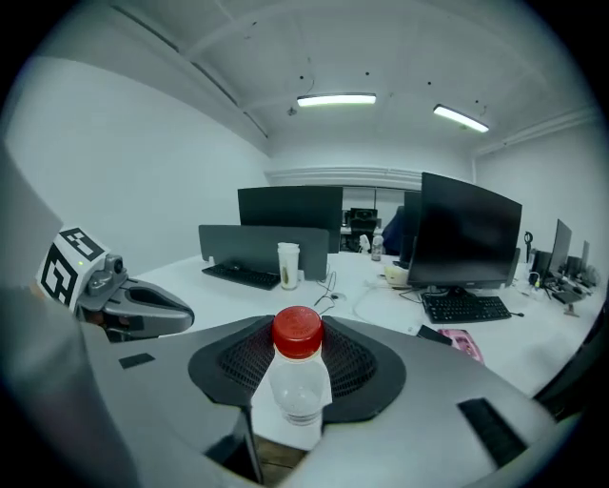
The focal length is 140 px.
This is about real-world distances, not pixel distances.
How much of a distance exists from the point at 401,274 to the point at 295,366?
629 millimetres

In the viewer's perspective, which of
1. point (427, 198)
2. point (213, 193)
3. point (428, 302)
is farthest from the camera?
point (213, 193)

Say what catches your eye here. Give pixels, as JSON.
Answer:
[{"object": "clear bottle", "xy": [296, 379]}]

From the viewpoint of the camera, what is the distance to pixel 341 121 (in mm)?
2595

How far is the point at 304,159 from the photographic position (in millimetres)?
3050

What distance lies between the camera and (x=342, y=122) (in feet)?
8.522

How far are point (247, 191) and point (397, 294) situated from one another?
3.090 feet

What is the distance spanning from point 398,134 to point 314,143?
187.5cm

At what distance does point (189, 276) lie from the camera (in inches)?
25.91

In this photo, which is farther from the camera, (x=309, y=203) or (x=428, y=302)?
(x=309, y=203)

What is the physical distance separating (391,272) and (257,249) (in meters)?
0.691

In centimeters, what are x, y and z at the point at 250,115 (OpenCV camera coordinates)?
(-109.5, -277.4, 238.9)

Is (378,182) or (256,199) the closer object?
(256,199)

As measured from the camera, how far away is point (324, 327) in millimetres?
95

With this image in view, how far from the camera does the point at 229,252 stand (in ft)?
2.518

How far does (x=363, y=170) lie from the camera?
8.968 feet

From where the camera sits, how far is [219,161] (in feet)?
6.073

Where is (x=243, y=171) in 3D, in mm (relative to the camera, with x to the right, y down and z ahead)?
(-1099, -1384, 2426)
